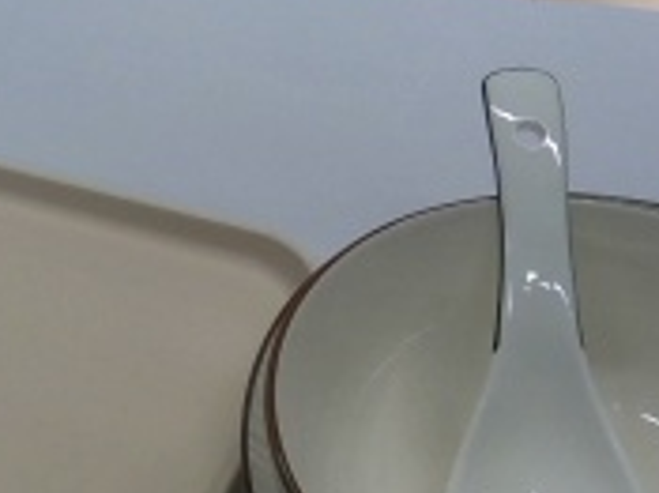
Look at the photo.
what depth is the spot at column 374, row 302 at
187 millimeters
Give the depth of the spot at column 152, row 299 relative to the camera.
269 millimeters
Depth estimate for the spot at column 525, row 20, please.
424 millimeters
